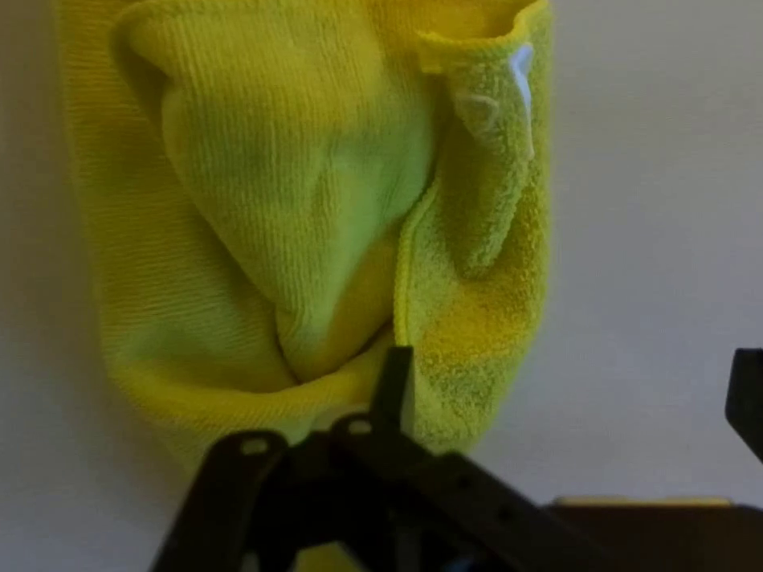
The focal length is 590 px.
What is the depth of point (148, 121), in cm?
17.2
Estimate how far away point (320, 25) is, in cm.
17.0
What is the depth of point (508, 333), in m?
0.216
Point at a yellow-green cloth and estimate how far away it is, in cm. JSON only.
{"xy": [308, 139], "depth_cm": 16.5}
